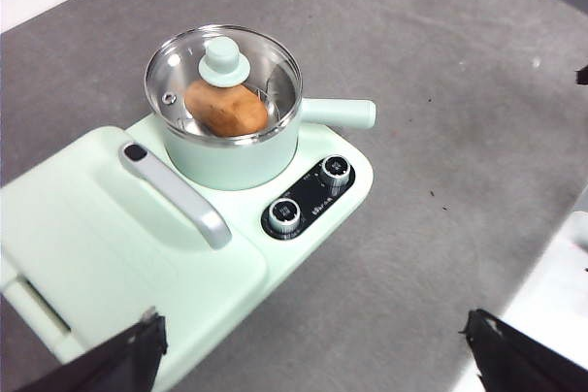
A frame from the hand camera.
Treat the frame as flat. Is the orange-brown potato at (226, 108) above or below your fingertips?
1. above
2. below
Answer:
1
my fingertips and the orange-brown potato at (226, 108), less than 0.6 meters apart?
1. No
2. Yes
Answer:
2
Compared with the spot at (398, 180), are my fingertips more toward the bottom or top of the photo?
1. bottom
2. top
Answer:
1
